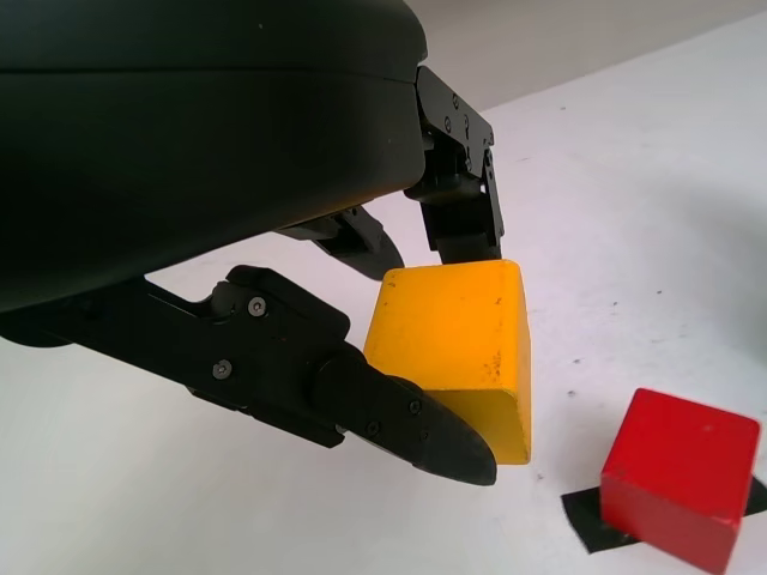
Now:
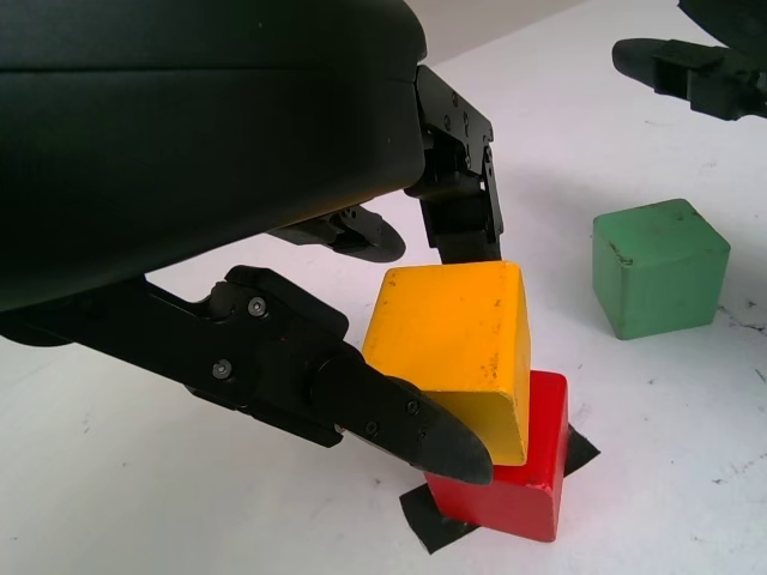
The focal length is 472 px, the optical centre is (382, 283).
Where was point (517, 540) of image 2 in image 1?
[678, 565]
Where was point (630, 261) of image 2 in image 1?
out of view
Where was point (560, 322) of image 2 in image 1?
[747, 367]
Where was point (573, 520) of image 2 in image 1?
[744, 564]
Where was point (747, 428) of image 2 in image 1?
out of view
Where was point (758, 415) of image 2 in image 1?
out of view
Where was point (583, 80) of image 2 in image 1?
out of view
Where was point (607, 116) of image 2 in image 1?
out of view
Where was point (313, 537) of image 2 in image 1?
[479, 510]
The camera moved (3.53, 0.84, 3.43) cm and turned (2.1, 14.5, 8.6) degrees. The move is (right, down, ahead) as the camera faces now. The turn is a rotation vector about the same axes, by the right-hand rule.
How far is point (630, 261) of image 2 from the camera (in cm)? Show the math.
Match in image 1: out of view, so can't triangulate
Depth ≈ 21.2 cm
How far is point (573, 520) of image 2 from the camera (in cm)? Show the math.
Match in image 1: (744, 564)
Lens distortion: small
With the camera's turn undone = (744, 564) rotated by (-2.1, -14.5, -8.6) degrees = (619, 502)
Disparity in x = 619 − 573 = 46 px
Pixels from centre = 619 − 382 = 237 px
Depth = (focal length × move right − pixels from centre × move ahead) / disparity = (472 × 3.53 − 237 × 3.43) / 46 = (1666.16 − 812.91) / 46 = 853.25 / 46 = 18.5 cm
